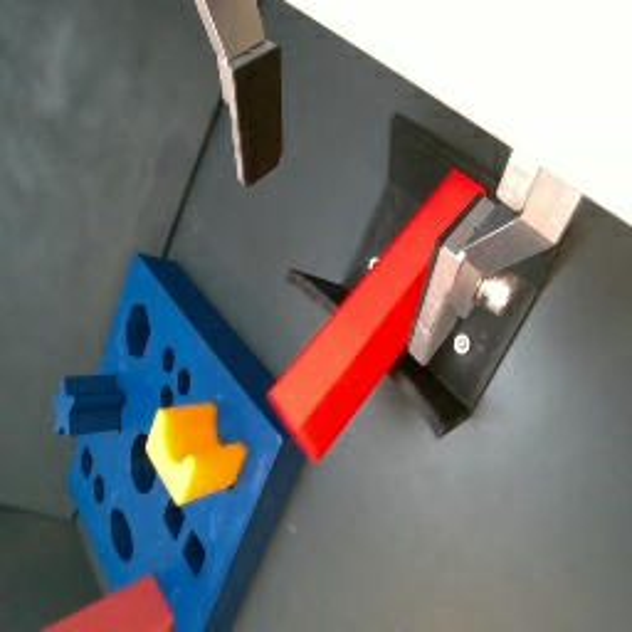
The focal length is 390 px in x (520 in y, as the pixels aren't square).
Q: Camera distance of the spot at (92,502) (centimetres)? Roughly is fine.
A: 41 cm
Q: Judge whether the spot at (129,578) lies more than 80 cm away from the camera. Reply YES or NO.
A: NO
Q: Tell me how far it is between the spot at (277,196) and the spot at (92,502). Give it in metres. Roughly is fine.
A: 0.31 m
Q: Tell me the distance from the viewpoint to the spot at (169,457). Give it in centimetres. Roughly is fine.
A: 27 cm
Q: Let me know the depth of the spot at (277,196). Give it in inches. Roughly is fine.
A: 14 in
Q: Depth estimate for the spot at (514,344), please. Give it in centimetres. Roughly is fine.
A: 25 cm
